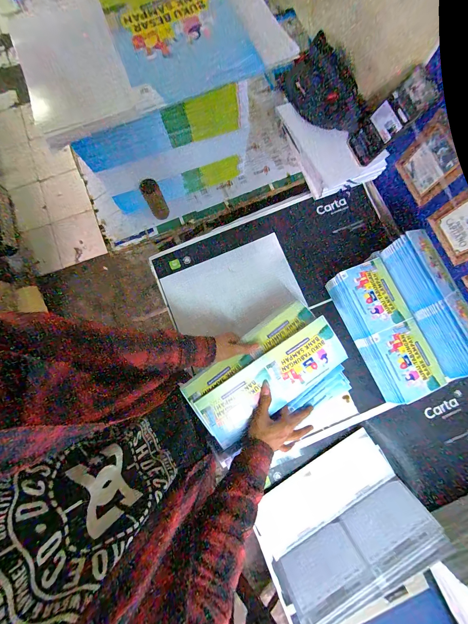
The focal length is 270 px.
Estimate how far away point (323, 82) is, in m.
0.614
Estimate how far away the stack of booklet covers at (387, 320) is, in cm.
61.0
